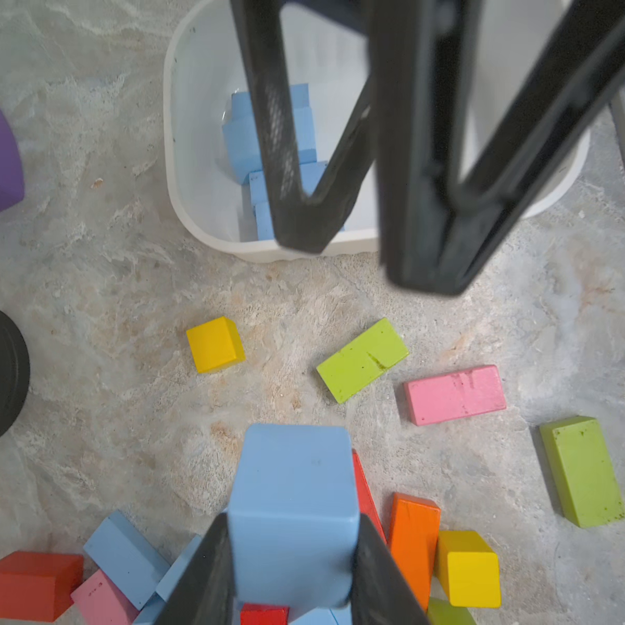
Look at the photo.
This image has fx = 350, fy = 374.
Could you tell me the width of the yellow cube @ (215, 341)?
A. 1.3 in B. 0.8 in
A.

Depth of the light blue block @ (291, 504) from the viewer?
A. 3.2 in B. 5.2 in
A.

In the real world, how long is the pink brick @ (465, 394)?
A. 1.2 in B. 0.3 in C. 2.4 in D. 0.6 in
C.

